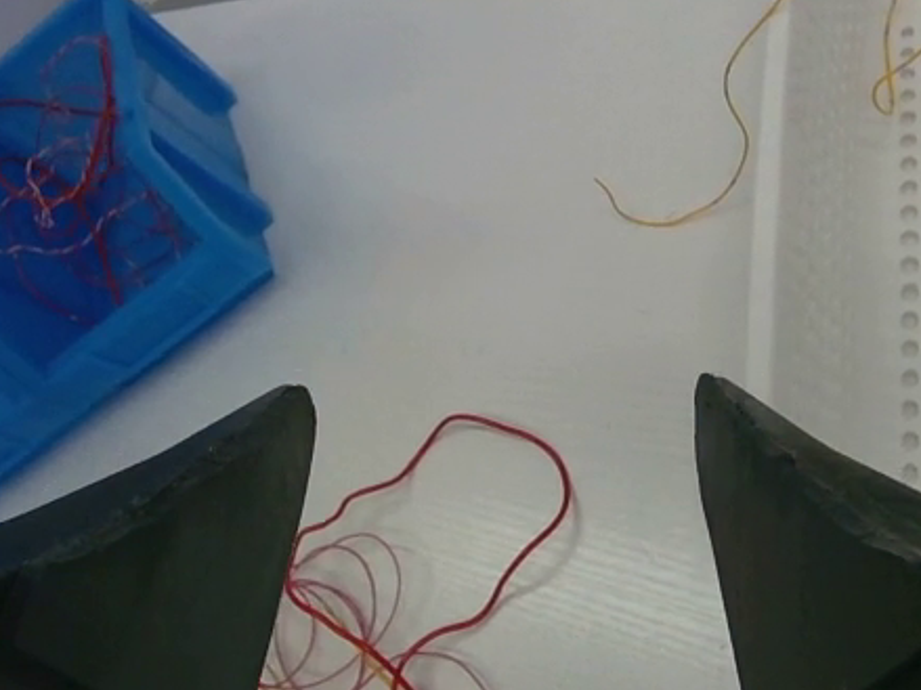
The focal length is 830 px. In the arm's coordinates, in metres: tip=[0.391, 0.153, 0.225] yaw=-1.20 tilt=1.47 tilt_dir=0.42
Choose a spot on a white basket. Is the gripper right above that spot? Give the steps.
White basket: at (800, 204)
Going straight down, the gripper lands at: (763, 617)
Error right in the picture: about 0.050 m
Error up in the picture: about 0.119 m
Picture right, in the arm's axes = (cos(yaw), sin(yaw)) = (cos(-1.20), sin(-1.20)) = (0.362, -0.932)
Picture up, in the arm's axes = (-sin(yaw), cos(yaw)) = (0.932, 0.362)
Move = error right * picture right + error up * picture up = 0.050 * (0.362, -0.932) + 0.119 * (0.932, 0.362) = (0.129, -0.004) m
New position = tip + move = (0.391, 0.153) + (0.129, -0.004) = (0.520, 0.149) m
Distance to move = sqrt(0.129^2 + (-0.004)^2) = 0.129 m
Lined up (within 0.02 m)? 0.129 >= 0.02, so no
